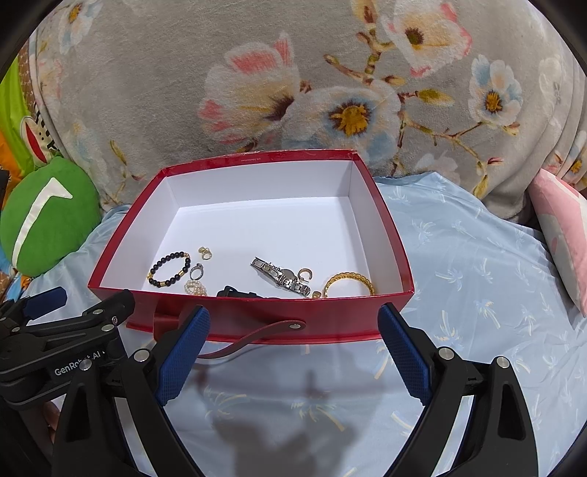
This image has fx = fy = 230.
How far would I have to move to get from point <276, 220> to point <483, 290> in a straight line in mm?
roughly 346 millimeters
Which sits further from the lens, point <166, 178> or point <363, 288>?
point <166, 178>
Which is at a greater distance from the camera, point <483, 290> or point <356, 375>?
point <483, 290>
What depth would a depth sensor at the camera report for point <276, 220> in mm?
roughly 350 millimeters
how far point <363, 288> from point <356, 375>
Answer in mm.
roughly 106 millimeters
